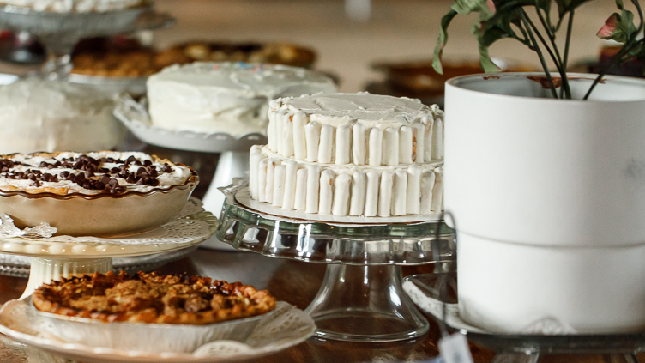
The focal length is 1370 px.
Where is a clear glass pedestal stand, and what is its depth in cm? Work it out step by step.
Location: (348, 270)
Endpoints: (221, 214), (429, 325)
Apparent size = √((429 - 221)² + (325 - 214)²) = 236 px
Actual size ≈ 25.9 cm
Distance = focal length · actual size / apparent size = 1370 · 25.9 / 236 = 150.4 cm
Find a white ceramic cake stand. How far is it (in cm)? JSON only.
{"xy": [70, 248], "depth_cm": 150.9}
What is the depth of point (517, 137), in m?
1.241
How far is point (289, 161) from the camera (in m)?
1.501
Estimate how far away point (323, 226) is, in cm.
145.3
